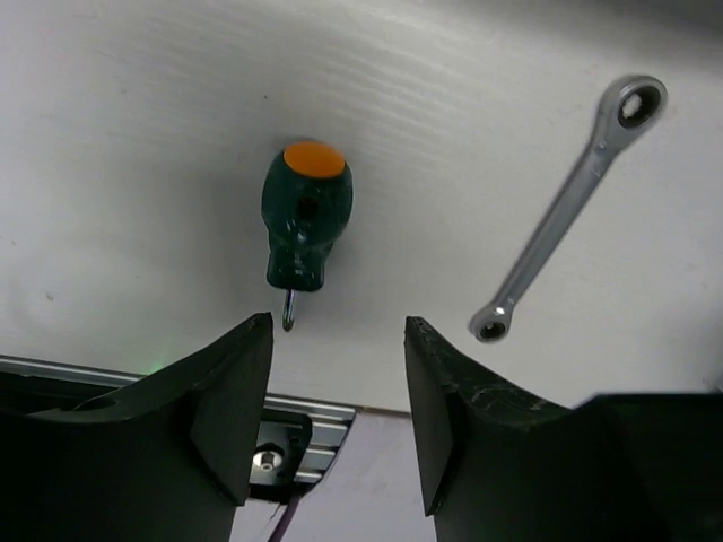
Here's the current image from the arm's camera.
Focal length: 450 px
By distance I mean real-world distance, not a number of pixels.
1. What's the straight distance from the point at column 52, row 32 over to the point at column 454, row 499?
The distance is about 18.2 centimeters.
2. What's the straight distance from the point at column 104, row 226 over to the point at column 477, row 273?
The distance is about 17.2 centimeters.
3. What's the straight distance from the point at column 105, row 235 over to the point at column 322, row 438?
The distance is about 18.1 centimeters.
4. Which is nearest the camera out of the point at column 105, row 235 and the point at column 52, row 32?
That's the point at column 52, row 32.
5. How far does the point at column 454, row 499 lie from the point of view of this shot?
Estimated at 7.4 centimeters.
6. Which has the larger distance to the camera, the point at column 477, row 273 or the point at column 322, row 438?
The point at column 322, row 438 is farther.
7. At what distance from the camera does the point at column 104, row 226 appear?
Estimated at 19.0 centimeters.
